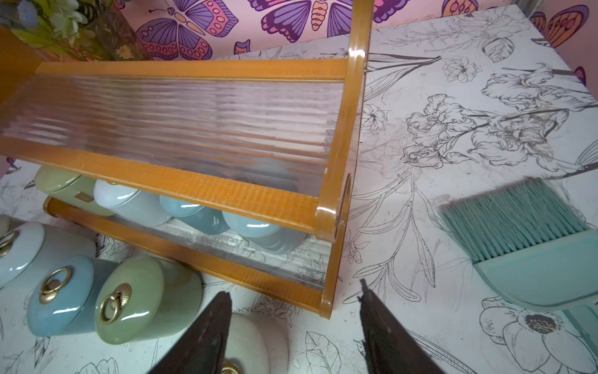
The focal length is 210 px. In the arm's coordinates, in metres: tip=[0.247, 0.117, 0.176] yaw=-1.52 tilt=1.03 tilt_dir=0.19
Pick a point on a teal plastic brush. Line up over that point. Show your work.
Teal plastic brush: pixel (530, 246)
Going straight down, the gripper lands at: (325, 313)
Offset right in the image ≈ 0.218 m
Offset up in the image ≈ 0.060 m
Image right, in the arm's axes = (cos(yaw), sin(yaw)) = (cos(-1.52), sin(-1.52)) = (0.051, -0.999)
Image up, in the arm's axes = (-sin(yaw), cos(yaw)) = (0.999, 0.051)
Move = offset right × image right + offset up × image up = 0.218 × (0.051, -0.999) + 0.060 × (0.999, 0.051) = (0.071, -0.215) m
Goal = tip + move = (0.247, 0.117) + (0.071, -0.215) = (0.318, -0.098) m
Distance to move = √(0.071² + (-0.215)²) = 0.226 m
Lined up before the move (within 0.02 m)? 0.226 ≥ 0.02, so no
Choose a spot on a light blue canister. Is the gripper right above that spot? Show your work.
Light blue canister: pixel (61, 309)
Going straight down, the gripper lands at: (325, 313)
Offset right in the image ≈ -0.257 m
Offset up in the image ≈ 0.001 m
Image right, in the arm's axes = (cos(yaw), sin(yaw)) = (cos(-1.52), sin(-1.52)) = (0.051, -0.999)
Image up, in the arm's axes = (-sin(yaw), cos(yaw)) = (0.999, 0.051)
Move = offset right × image right + offset up × image up = -0.257 × (0.051, -0.999) + 0.001 × (0.999, 0.051) = (-0.012, 0.257) m
Goal = tip + move = (0.247, 0.117) + (-0.012, 0.257) = (0.235, 0.374) m
Distance to move = √((-0.012)² + 0.257²) = 0.257 m
Lined up (within 0.02 m)? 0.257 ≥ 0.02, so no
